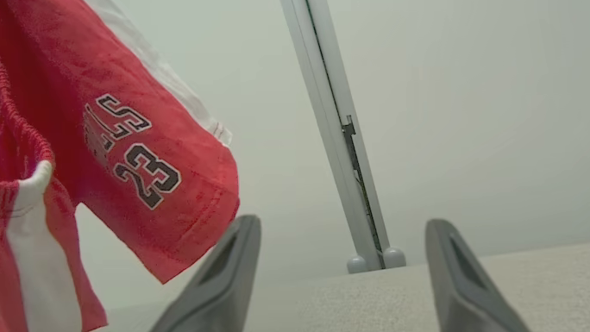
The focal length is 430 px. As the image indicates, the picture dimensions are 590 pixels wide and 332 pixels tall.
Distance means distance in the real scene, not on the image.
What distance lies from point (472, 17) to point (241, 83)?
0.386 m

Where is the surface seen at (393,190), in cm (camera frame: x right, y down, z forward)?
(17.4, 4.2, 73.5)

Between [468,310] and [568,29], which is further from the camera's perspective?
[568,29]

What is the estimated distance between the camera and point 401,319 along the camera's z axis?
0.359 meters

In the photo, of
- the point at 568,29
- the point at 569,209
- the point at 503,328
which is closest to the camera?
the point at 503,328

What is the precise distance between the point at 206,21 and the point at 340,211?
395mm

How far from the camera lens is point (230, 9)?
728 millimetres

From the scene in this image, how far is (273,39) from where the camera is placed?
719 millimetres

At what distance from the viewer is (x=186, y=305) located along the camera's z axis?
0.081 m

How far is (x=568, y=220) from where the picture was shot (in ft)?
2.121

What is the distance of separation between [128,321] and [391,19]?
0.567 metres

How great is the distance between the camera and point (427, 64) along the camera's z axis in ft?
2.149

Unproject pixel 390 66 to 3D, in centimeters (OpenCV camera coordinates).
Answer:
(15.1, -15.7, 67.6)

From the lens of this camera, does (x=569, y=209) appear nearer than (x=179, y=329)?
No

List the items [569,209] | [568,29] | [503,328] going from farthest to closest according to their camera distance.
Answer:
1. [569,209]
2. [568,29]
3. [503,328]

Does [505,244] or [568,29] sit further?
[505,244]

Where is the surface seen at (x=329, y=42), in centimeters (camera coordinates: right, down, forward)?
(5.7, -19.6, 69.6)

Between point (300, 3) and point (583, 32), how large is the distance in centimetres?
41.9

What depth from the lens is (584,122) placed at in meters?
0.599

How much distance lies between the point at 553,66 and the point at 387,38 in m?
0.250

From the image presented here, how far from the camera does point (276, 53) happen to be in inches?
28.51

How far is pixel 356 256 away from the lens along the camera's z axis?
79.1 cm

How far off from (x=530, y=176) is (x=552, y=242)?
0.424 ft
